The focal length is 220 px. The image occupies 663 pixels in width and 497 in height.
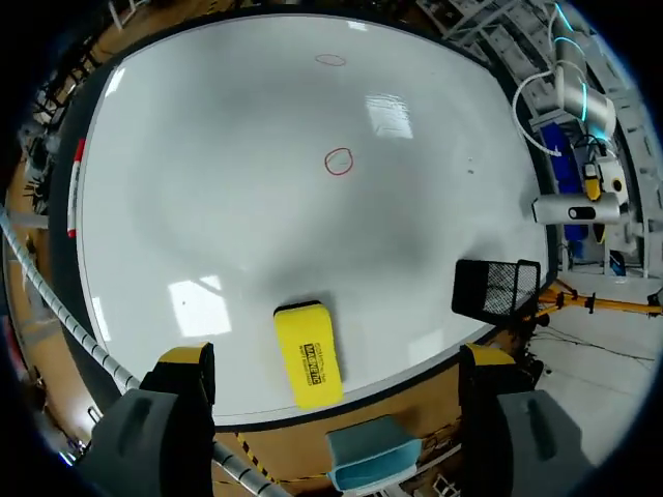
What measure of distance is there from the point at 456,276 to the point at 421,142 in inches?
7.14

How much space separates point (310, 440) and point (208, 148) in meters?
1.522

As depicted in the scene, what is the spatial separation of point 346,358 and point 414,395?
4.508 feet

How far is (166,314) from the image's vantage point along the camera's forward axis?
0.164 metres

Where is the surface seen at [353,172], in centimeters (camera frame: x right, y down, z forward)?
(1.8, -8.5, 21.8)

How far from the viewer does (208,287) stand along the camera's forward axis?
178 mm

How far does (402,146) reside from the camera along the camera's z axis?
235mm

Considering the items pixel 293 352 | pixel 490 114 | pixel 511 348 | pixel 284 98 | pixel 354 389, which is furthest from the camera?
pixel 511 348

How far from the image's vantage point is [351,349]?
217 mm

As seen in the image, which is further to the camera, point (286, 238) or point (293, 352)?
point (286, 238)

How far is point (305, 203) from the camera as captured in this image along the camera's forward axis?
8.02 inches

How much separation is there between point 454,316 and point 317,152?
26.4 cm

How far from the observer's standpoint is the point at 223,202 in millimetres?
182

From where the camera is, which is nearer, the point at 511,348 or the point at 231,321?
the point at 231,321

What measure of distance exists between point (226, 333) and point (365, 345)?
145mm

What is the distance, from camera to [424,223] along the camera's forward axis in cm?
24.1

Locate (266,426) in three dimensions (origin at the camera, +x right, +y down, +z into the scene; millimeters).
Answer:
(-85, 209, 193)

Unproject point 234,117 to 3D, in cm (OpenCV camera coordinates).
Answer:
(-10.9, -14.5, 18.1)

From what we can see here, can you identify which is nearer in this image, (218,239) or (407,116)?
(218,239)

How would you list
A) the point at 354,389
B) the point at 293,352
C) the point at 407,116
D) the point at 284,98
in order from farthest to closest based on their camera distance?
the point at 407,116, the point at 354,389, the point at 284,98, the point at 293,352

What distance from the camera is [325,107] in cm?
20.9

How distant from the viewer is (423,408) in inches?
47.37

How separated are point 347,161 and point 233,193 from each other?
0.120 metres
